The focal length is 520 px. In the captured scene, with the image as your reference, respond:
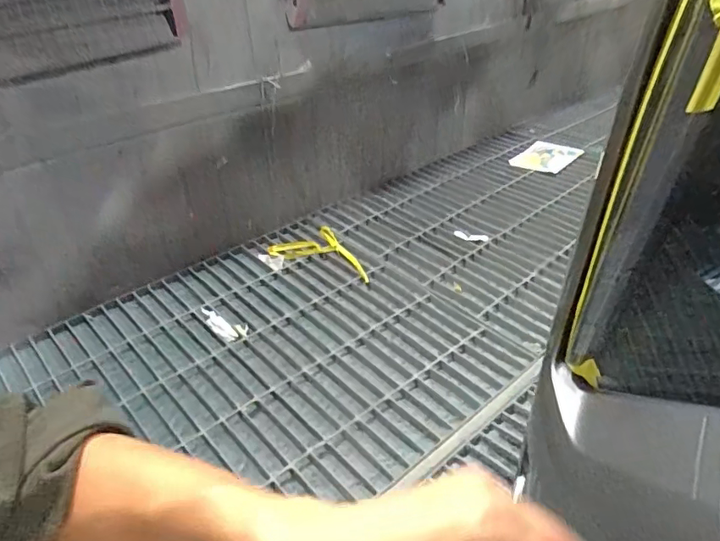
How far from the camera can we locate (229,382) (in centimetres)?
120.1

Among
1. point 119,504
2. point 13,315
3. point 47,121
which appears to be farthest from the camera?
point 13,315

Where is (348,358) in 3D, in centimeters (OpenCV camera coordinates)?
(-2.8, 21.6, 128.4)

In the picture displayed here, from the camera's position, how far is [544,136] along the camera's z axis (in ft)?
7.499

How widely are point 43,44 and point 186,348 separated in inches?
28.19

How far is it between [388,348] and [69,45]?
0.964 m

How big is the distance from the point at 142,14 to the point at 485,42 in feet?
4.557

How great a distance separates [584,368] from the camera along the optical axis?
1.393 feet

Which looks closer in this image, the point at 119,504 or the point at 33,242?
the point at 119,504

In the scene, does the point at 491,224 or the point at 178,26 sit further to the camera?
the point at 491,224

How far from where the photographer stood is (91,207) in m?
1.264

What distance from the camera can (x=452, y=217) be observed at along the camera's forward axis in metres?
1.776

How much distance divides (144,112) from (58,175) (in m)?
0.244

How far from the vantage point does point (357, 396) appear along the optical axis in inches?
47.29

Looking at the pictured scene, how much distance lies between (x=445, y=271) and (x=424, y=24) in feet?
2.905

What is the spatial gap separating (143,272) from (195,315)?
19.2 centimetres

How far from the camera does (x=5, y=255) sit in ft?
3.912

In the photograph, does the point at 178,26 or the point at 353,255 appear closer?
the point at 178,26

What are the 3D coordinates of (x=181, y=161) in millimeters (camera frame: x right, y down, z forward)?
(-475, -290, 1388)

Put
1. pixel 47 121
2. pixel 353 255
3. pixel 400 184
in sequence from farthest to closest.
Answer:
pixel 400 184 > pixel 353 255 > pixel 47 121

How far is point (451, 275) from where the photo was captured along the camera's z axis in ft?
5.003

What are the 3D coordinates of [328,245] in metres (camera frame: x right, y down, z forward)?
(-0.099, -0.078, 1.628)

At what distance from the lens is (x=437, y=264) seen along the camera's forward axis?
5.100ft
